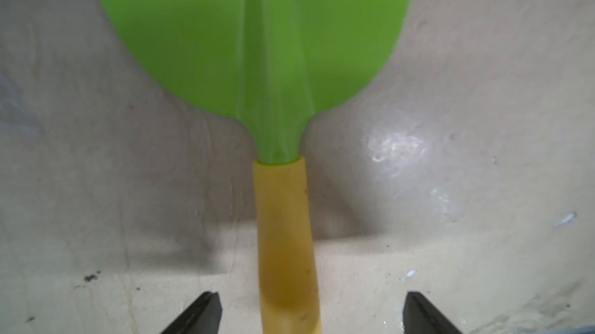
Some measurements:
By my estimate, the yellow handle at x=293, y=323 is 76 millimeters from the camera.
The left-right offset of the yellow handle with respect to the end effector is 7 millimeters to the left.
